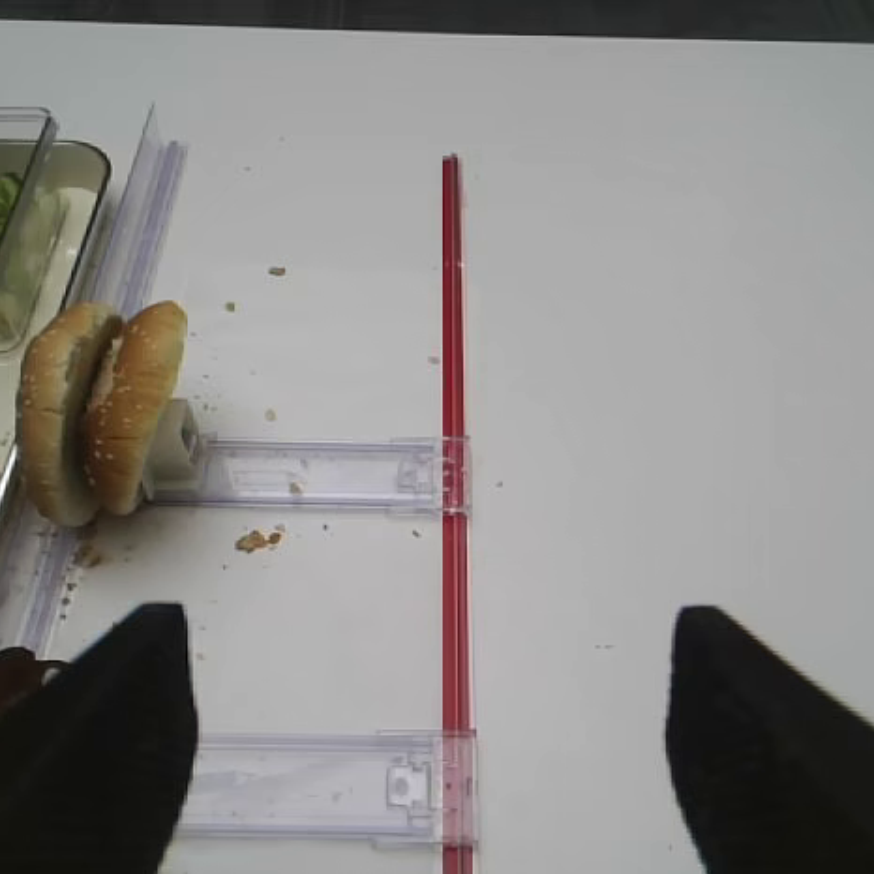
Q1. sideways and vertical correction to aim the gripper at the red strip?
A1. right by 1.0cm / down by 17.8cm

